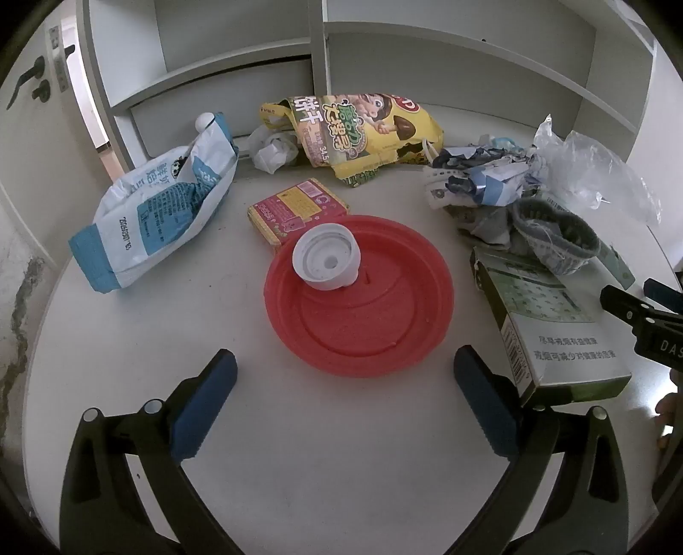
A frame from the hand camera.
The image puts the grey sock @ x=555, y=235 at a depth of 11.1 cm.
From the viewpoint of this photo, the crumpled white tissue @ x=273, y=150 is 17.8 cm away.
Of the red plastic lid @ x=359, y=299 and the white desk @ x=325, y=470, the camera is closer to the white desk.
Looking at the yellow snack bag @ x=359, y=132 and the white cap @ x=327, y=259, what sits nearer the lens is the white cap.
